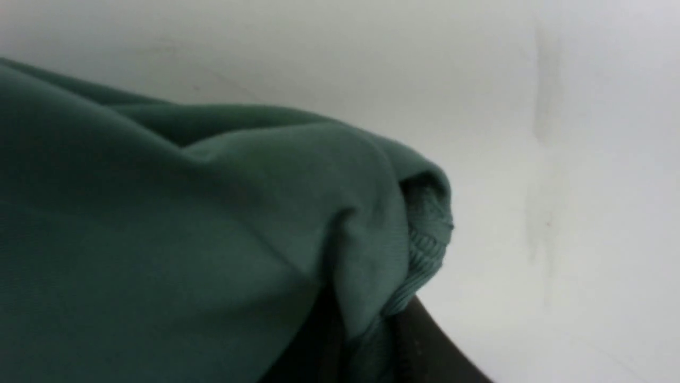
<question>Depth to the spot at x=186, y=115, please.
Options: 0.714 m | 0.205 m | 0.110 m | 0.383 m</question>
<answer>0.110 m</answer>
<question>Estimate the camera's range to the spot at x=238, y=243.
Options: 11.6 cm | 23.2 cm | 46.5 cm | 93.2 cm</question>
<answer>11.6 cm</answer>
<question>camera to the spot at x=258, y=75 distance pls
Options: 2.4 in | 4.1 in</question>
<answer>4.1 in</answer>
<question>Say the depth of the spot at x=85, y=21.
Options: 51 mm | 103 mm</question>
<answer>103 mm</answer>
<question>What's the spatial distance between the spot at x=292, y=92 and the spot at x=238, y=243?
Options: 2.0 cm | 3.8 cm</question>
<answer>3.8 cm</answer>
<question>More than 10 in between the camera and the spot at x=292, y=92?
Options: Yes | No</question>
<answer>No</answer>
